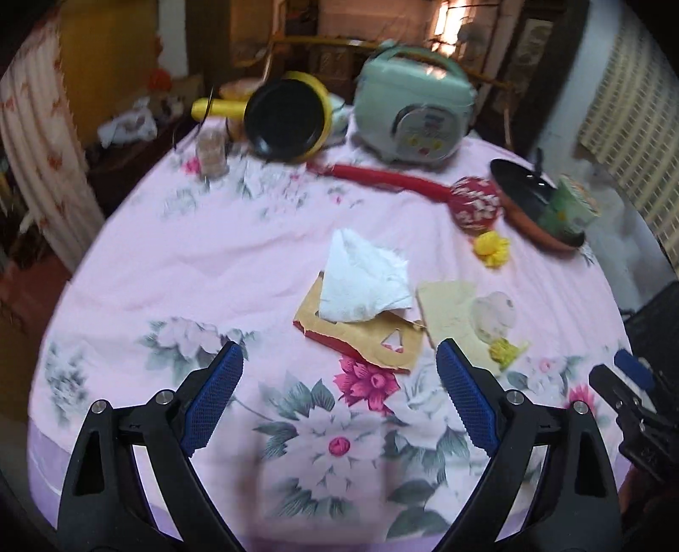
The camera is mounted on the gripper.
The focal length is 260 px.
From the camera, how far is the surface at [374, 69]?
32.8 cm
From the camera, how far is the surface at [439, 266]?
28.3 cm
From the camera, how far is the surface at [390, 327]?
23.6 cm
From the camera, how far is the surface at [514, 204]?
35.1 cm
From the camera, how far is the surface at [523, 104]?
109.3 cm
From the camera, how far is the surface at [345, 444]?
17.7 cm
